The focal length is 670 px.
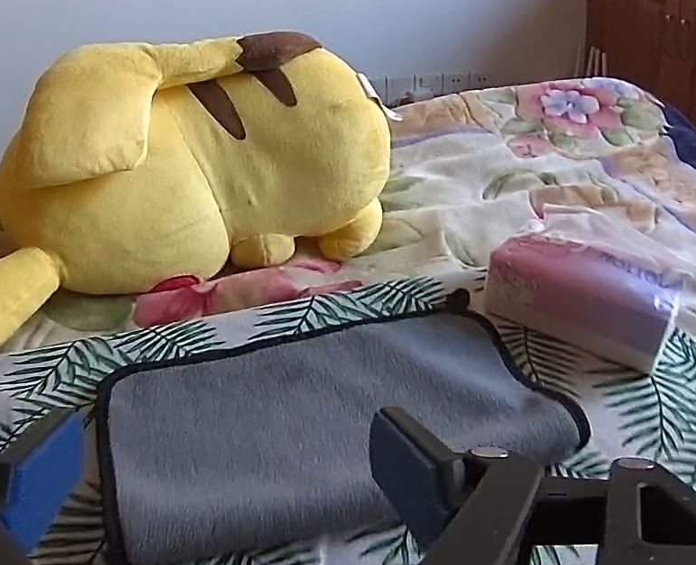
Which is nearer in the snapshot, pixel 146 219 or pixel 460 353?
pixel 460 353

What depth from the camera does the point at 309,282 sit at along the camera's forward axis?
0.622 meters

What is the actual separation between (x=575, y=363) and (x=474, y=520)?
443 mm

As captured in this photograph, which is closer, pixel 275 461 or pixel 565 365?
pixel 275 461

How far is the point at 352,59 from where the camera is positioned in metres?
1.672

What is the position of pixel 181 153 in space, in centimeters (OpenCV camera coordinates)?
(-14.8, -11.6, 58.0)

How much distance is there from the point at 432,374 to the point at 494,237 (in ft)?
0.926

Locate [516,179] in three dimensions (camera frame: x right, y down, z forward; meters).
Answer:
(0.217, -0.128, 0.828)

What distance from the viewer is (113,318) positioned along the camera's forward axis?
1.800ft

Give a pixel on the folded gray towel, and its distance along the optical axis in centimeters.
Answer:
(316, 417), 43.0 centimeters

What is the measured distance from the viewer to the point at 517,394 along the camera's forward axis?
440 mm

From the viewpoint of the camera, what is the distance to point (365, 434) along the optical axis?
0.416 metres

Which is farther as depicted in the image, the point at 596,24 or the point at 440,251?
the point at 596,24

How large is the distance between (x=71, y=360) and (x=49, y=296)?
11.1 centimetres

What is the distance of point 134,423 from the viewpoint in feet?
1.372

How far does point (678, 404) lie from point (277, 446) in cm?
29.7

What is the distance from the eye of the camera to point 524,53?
181.7 centimetres

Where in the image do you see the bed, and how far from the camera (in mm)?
(540, 174), 834 mm

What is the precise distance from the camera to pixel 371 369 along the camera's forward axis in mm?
468
